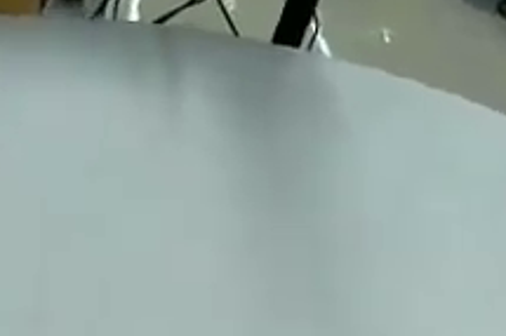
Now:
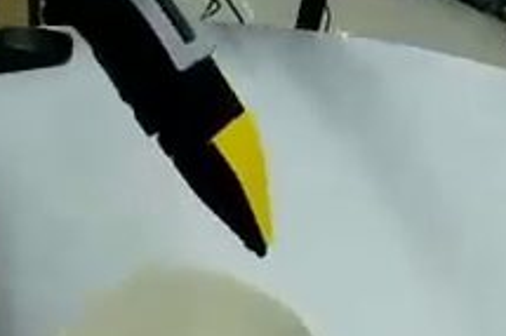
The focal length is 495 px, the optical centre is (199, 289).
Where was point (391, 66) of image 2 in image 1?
[372, 107]
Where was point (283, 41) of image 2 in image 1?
[235, 54]
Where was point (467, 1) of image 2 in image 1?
out of view
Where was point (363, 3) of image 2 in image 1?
[406, 5]
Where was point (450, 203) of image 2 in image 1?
[369, 332]
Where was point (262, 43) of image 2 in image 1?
[206, 55]
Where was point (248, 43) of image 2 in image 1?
[187, 54]
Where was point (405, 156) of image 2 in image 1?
[332, 250]
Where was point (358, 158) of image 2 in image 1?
[259, 251]
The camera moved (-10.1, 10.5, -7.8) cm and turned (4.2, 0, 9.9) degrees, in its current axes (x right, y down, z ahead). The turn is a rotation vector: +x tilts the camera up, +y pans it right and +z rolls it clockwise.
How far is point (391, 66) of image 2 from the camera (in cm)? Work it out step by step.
In image 1: (372, 107)
Lens distortion: too large to triangulate
Depth by eye ≈ 55.2 cm
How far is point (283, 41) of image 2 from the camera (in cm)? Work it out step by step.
In image 1: (235, 54)
Lens distortion: too large to triangulate
Depth by eye ≈ 54.5 cm
